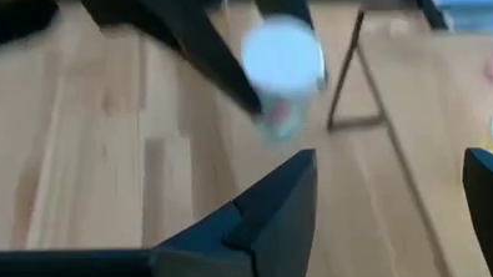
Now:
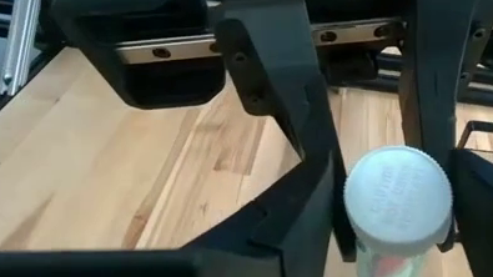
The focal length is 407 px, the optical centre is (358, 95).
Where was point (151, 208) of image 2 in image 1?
[39, 167]
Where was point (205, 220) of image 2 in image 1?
[107, 166]
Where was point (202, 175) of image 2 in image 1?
[90, 123]
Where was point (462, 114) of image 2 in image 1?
[347, 12]
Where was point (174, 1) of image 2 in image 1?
moved
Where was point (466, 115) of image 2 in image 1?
[351, 12]
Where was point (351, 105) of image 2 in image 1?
[236, 21]
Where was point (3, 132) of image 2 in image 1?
out of view
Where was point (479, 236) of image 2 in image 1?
on the gripper
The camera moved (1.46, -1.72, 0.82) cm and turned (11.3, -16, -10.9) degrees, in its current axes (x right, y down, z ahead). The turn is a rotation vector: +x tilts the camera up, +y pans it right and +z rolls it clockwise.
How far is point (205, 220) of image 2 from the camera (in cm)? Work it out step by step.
In image 1: (107, 166)
Lens distortion: small
Without the rotation = (107, 166) rotated by (-11.3, 16, 10.9) degrees = (222, 203)
Shift in x = 222 - 205 = 17 px
Pixels from centre = 222 - 358 = -136 px
Depth = (focal length * move right - pixels from centre * move ahead) / shift = (407 * 1.46 - (-136) * 0.82) / 17 = (594.22 - (-111.52)) / 17 = 705.74 / 17 = 41.5 cm
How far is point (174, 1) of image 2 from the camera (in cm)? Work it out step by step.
In image 1: it moved, so can't triangulate
Estimated depth ~ 12.7 cm
